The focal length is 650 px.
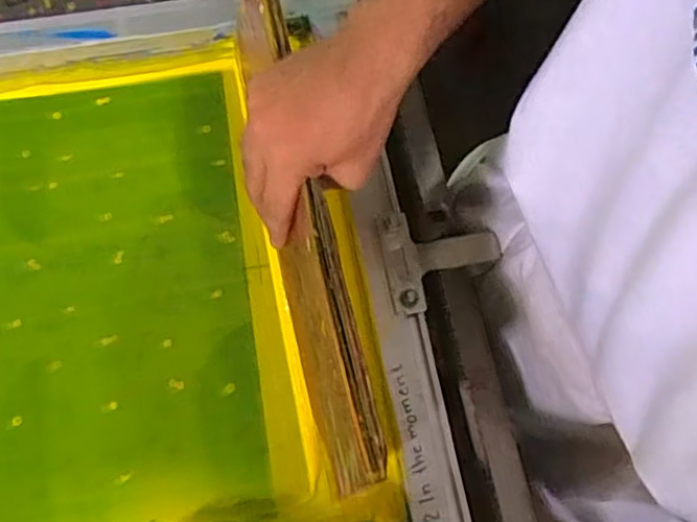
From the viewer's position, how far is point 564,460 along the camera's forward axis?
0.509 m

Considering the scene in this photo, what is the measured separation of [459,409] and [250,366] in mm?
160

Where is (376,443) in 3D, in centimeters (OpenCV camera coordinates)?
(1.5, 9.8, 35.3)

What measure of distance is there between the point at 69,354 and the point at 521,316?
1.141ft

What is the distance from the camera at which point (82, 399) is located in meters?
0.479

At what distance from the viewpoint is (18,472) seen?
45.7 centimetres

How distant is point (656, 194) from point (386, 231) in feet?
0.794

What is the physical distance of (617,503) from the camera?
48.7cm

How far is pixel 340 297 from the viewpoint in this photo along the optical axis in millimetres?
386

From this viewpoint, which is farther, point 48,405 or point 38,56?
point 38,56

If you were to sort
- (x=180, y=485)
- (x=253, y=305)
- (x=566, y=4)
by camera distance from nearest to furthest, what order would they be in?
(x=180, y=485) → (x=253, y=305) → (x=566, y=4)

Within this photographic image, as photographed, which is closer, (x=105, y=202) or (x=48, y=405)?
(x=48, y=405)

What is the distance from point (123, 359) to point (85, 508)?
10.9 centimetres

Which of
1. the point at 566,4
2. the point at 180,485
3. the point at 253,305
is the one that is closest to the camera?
the point at 180,485

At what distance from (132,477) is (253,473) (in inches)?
3.45

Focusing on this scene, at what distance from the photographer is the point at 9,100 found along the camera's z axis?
0.571 meters

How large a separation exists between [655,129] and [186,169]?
1.251 ft

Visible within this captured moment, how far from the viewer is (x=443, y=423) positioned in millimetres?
472

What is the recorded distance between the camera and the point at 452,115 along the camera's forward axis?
767 mm

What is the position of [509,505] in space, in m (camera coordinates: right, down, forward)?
(0.114, 0.174, 0.472)

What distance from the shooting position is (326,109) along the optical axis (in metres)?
0.394

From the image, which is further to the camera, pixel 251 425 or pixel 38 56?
pixel 38 56

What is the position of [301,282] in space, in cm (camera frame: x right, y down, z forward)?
(-3.2, 1.4, 43.1)
